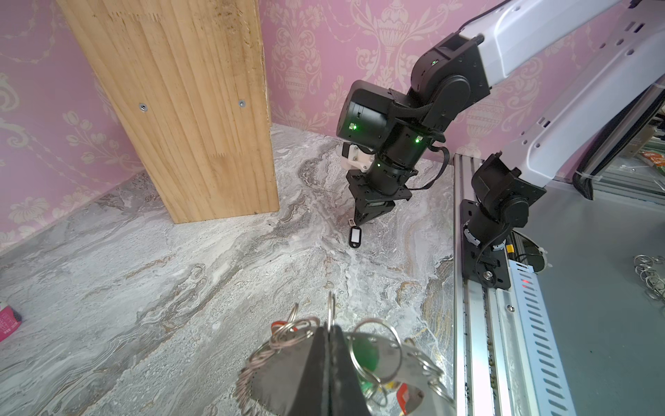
Prompt: In terms of depth, which comes first from the camera: the point at (235, 329) or the point at (245, 280)? Answer in a sentence.
Response: That would be the point at (235, 329).

Prompt: Estimate the distance between the camera and the point at (109, 151). Tell me briefly.
Response: Roughly 51.2 cm from the viewpoint.

Prompt: Tell me how far into the scene the point at (511, 54) sits, measured from the camera. Tell me briefly.
Response: Close to 23.6 cm.

Prompt: From where the camera sits, does the point at (118, 384) lie nearer than the point at (497, 33)? Reply YES or NO.
Response: NO

Prompt: What distance is there between the point at (118, 384) and the point at (536, 289)? Tell me briefly.
Response: Just about 59.4 cm.

Prompt: How much distance lies between the point at (245, 280) and the point at (109, 151), point to point? Tell me briefly.
Response: About 43.9 cm apart.

Prompt: Distance, the point at (497, 33) to the point at (235, 329)? Tell me briefly.
Response: Roughly 43.8 cm.

Prompt: In this picture, how far from the camera is the point at (536, 289)? Answer in a sentence.
Response: I'd estimate 37.8 cm.

